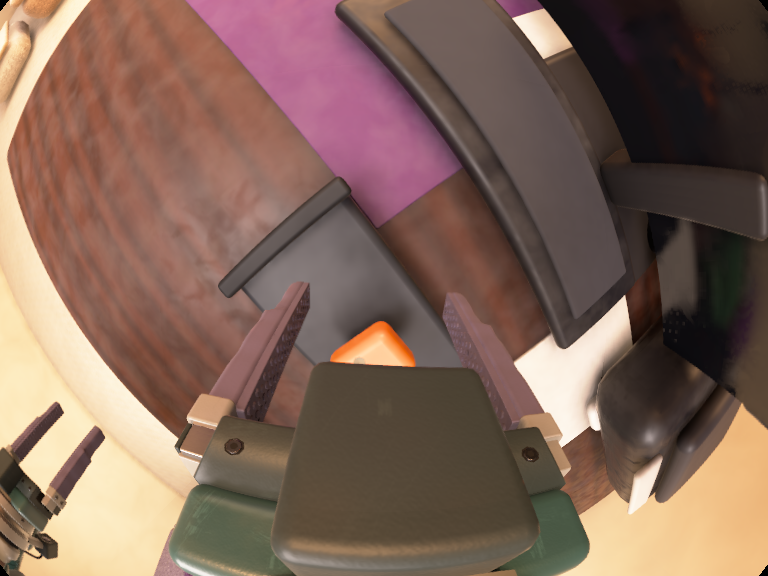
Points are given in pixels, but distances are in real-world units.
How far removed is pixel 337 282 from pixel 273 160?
12.1 cm

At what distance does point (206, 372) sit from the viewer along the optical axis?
27.9 centimetres

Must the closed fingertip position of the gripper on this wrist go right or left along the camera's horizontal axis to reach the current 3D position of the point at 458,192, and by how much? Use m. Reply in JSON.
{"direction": "right", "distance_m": 0.069}

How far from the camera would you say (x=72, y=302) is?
0.235 metres

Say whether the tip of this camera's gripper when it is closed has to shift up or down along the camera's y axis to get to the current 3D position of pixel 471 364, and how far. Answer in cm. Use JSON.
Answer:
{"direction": "down", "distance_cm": 2.6}

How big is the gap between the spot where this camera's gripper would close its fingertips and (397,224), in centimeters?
9.8

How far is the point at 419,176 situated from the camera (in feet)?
0.749

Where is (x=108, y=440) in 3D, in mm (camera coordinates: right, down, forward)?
(-2218, 1228, 1277)

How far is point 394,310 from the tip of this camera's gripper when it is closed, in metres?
0.066

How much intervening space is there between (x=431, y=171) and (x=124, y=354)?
0.437m

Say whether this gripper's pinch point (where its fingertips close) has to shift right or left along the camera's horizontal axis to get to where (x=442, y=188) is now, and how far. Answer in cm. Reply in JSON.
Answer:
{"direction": "right", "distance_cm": 5.5}

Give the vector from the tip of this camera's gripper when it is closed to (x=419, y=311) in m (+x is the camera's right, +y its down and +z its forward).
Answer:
(0.033, 0.012, 0.066)

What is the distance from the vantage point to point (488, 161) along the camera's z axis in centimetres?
20.3

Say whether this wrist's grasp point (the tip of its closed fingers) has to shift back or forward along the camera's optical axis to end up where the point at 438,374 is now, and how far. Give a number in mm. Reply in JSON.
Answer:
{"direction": "back", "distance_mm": 120}

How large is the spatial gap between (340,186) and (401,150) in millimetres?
74

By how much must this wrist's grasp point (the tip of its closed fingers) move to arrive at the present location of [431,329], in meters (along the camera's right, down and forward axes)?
(0.044, 0.028, 0.072)

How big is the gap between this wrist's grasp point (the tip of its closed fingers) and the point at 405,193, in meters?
0.110

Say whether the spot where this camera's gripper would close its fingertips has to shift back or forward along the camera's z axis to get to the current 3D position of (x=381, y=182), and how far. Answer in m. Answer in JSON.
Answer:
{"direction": "forward", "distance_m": 0.060}

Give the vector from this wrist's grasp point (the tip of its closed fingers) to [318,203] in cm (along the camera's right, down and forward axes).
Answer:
(-4.1, -6.5, 1.7)

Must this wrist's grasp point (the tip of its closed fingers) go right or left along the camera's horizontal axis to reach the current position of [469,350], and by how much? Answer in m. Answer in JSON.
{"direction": "right", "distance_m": 0.042}
